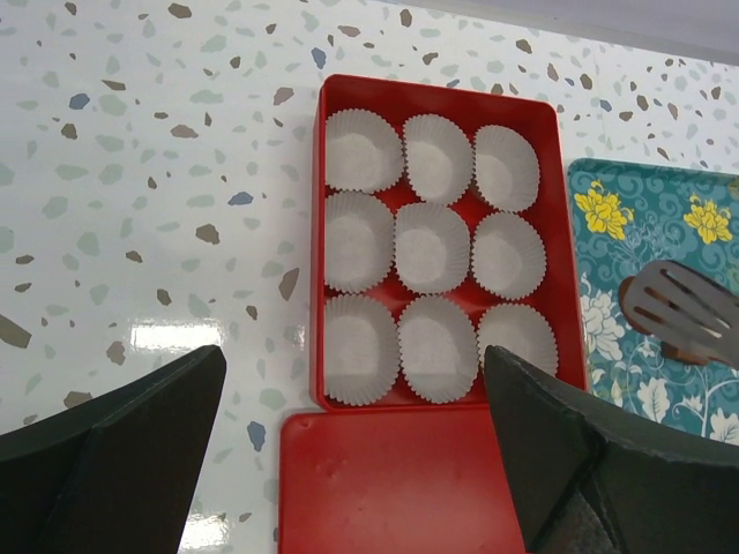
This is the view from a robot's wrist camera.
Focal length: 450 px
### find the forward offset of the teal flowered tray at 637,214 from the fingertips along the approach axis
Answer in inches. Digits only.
10.6

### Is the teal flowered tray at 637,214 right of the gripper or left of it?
right

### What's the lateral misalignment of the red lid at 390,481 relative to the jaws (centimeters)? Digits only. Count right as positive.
+1.9

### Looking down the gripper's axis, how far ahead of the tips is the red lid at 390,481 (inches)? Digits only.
1.3

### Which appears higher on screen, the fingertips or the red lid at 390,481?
the fingertips

